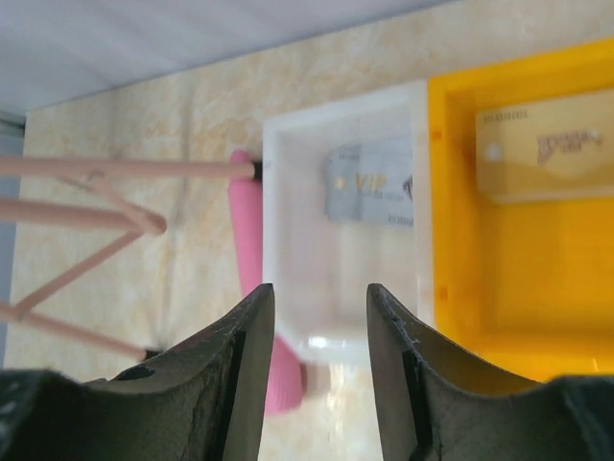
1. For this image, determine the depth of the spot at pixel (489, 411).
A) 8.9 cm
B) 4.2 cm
B)
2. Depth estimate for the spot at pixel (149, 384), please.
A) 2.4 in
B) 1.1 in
A)
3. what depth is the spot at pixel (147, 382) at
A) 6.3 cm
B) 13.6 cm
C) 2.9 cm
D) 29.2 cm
A)
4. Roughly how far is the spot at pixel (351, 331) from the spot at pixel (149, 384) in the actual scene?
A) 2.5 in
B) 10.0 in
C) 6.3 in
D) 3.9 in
B)
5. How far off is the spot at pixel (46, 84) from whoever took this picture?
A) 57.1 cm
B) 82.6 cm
A)
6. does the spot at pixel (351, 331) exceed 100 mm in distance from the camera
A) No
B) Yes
B)
